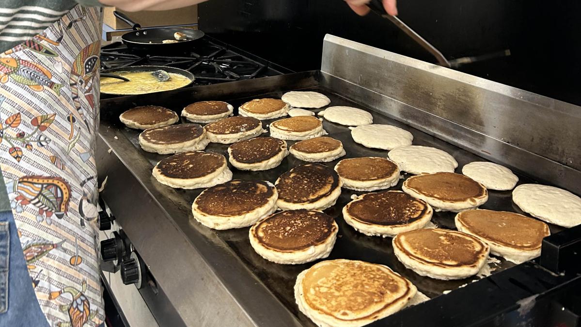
distance from the spot at pixel x=345, y=279 to the black frying pan seen at x=149, y=69? Roughly is fine. Answer: 1.0 metres
depth of the black frying pan seen at x=149, y=69
Roughly is fine. Answer: 2.0 metres
camera to the spot at pixel x=345, y=279 distance pls
Roughly is fine. Answer: 1.2 metres
Judging from the image, how far is the spot at pixel x=530, y=40 from the spot at pixel x=526, y=149? Roughly is fine. Answer: 0.2 metres
What's the distance to the spot at pixel x=526, y=149 from the camera position? Roughly is fine. Answer: 1.5 metres
Can you tell how far the spot at pixel x=530, y=40 is from the camera? Roughly is fine. Answer: 1.5 metres
Work out how far the spot at pixel x=490, y=97 is from the camera's viewpoint. Roughly is fine. Answer: 1.5 metres
